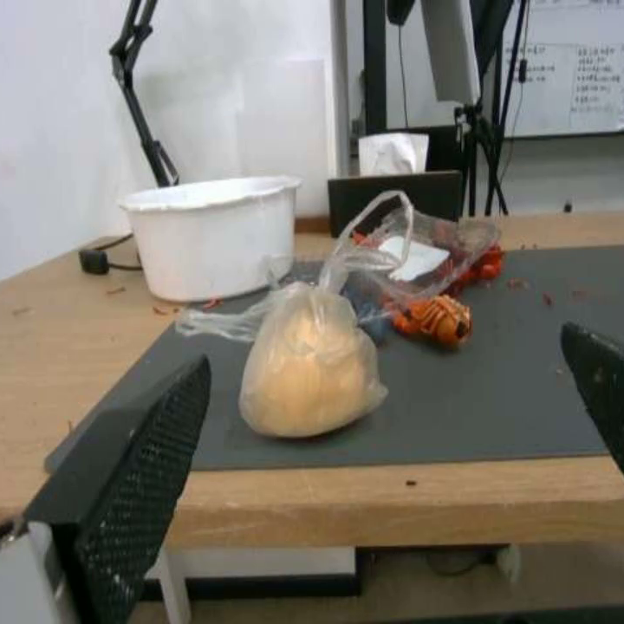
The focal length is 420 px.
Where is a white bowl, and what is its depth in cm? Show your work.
Position in the image: (211, 237)
Edges: (137, 249), (293, 229)
Size in pixels = √((293 − 137)² + (249 − 229)²) = 157 px
Physical size ≈ 18.5 cm
Distance from the camera = focal length × physical size ÷ size in pixels = 420 × 18.5 ÷ 157 = 49.5 cm
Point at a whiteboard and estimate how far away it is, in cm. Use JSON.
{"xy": [615, 66], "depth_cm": 231.0}
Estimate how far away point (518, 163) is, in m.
2.668
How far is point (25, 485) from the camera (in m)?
0.258
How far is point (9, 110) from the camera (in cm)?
81.9
